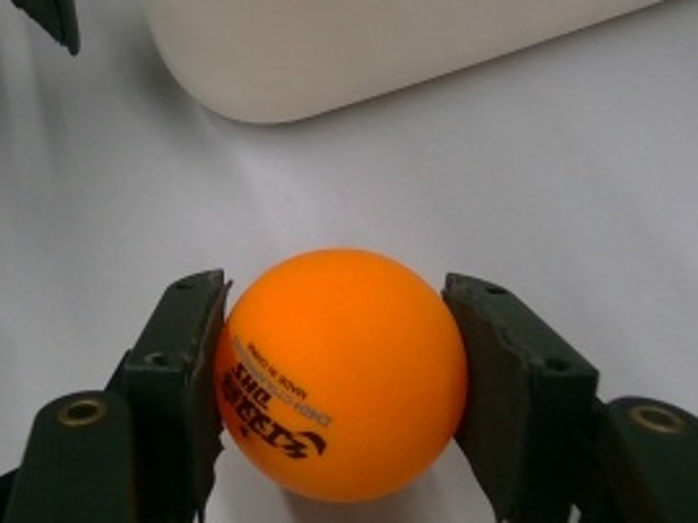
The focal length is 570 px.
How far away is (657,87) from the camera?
0.182 meters

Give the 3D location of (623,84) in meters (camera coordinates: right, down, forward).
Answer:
(0.082, -0.053, 0.182)

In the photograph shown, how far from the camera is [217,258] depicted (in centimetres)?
15.0

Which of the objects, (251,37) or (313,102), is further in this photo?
(313,102)

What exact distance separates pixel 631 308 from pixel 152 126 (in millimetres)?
143

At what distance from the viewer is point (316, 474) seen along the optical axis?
0.066 m

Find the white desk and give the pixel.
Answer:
[642, 196]

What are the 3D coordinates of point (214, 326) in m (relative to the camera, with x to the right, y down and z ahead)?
(-0.019, 0.009, 0.079)

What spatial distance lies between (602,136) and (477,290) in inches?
4.22

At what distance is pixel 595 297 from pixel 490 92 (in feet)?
0.235

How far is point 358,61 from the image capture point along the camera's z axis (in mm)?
151

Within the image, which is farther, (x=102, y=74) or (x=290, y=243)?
(x=102, y=74)

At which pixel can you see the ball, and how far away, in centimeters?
(339,368), 6.4 centimeters

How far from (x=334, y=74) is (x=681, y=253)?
99 millimetres

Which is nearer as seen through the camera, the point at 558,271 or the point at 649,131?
the point at 558,271

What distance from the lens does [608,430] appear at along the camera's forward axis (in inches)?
2.63

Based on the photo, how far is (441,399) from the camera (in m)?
0.072

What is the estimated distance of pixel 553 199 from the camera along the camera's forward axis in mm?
161

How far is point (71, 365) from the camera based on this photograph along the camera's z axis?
0.134 meters
